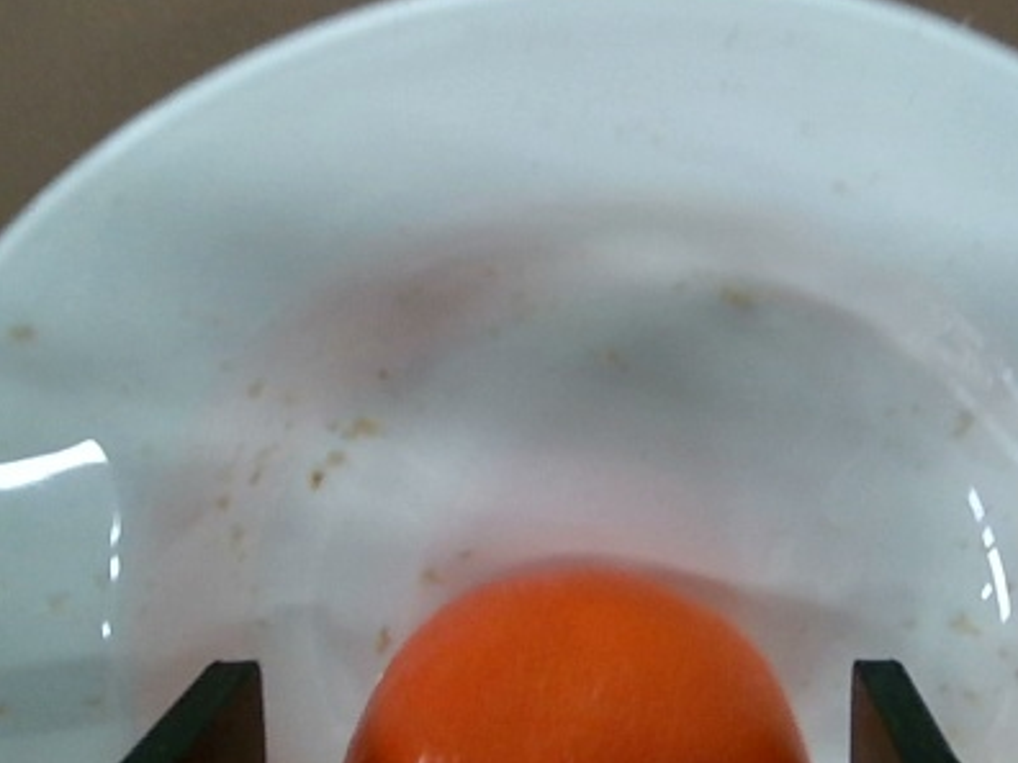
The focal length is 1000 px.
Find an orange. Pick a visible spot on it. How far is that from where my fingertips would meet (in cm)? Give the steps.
Where the fingertips would meet: pixel (559, 683), depth ≈ 16.4 cm
Orange: pixel (577, 738), depth ≈ 13.0 cm
Ahead = object depth - fingertip depth = 13.0 - 16.4 = -3.4 cm
Right of the fingertips ≈ 0.4 cm
Down from the fingertips ≈ -0.5 cm
Total distance = √(ahead² + right² + down²) = √((-3.4)² + 0.4² + (-0.5)²) = 3.5 cm
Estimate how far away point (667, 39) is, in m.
0.12
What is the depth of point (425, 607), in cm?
17.2
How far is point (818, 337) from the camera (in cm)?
16.0
